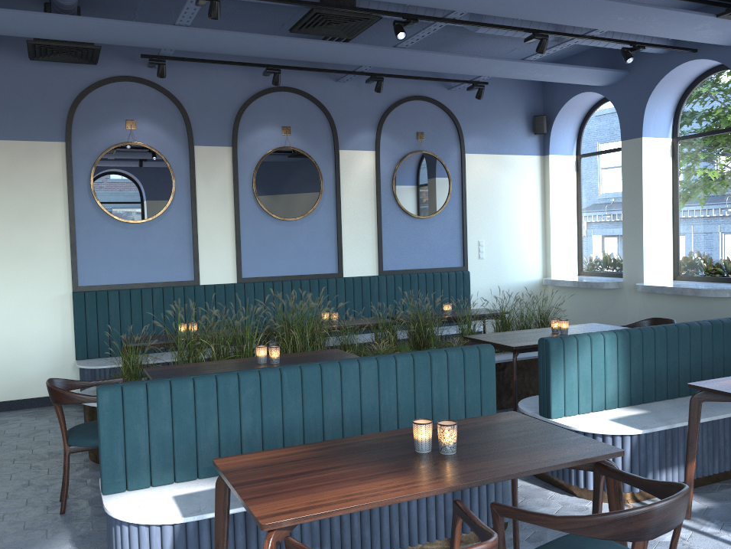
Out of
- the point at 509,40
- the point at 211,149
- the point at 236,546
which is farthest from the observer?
the point at 509,40

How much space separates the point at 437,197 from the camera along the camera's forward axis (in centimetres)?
872

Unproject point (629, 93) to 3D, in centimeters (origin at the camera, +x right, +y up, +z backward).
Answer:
(310, 213, -799)

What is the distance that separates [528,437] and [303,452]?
93 cm

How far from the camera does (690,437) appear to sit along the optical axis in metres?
3.74

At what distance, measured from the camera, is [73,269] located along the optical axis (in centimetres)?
692

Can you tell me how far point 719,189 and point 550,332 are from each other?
10.6ft

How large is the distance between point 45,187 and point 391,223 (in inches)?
154

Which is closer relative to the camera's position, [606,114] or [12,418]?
[12,418]

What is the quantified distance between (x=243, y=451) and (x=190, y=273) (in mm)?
4355

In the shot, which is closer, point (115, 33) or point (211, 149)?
point (115, 33)

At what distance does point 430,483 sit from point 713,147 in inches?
266

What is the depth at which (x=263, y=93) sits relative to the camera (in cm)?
769

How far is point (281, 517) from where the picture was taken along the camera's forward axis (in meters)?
2.07

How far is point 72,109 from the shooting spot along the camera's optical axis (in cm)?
687

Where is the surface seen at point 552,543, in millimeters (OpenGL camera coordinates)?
(677, -972, -2468)

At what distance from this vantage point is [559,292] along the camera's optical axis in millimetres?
9269

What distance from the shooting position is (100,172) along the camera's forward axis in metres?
7.01

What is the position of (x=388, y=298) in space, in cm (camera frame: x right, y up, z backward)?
(29, -29, -839)

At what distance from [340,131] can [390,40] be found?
1191 mm

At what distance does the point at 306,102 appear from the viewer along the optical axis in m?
7.94

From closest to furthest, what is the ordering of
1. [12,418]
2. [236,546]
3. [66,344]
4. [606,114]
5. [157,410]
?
[236,546] < [157,410] < [12,418] < [66,344] < [606,114]

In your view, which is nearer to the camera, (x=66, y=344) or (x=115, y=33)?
(x=115, y=33)
